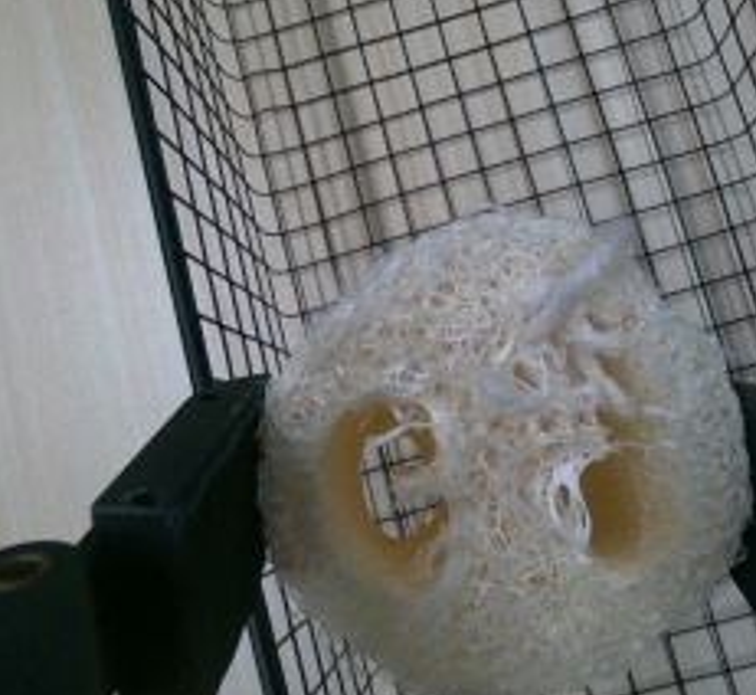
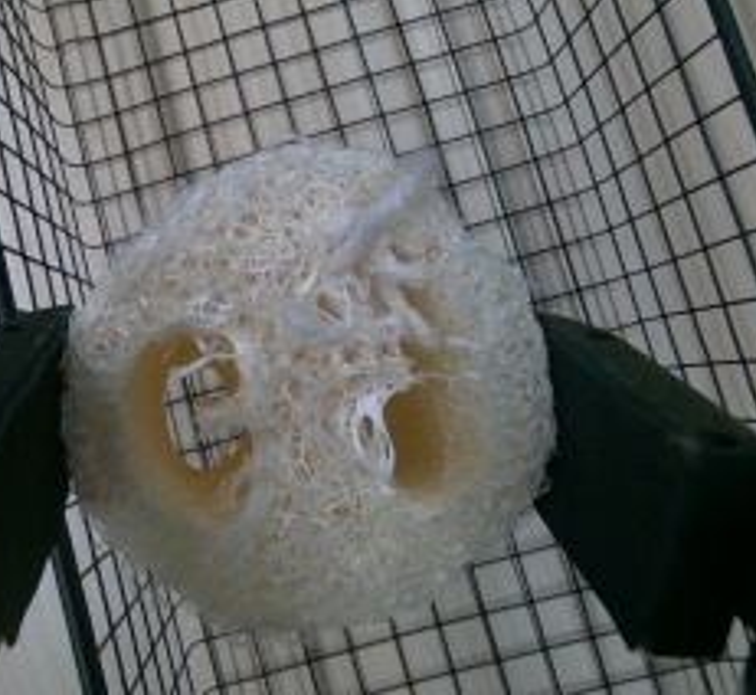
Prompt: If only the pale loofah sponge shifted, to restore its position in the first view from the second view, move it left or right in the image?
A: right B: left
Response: A: right

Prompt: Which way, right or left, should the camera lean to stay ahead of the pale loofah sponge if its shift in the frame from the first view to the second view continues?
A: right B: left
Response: B: left

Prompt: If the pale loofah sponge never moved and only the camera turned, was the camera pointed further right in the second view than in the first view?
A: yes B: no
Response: A: yes

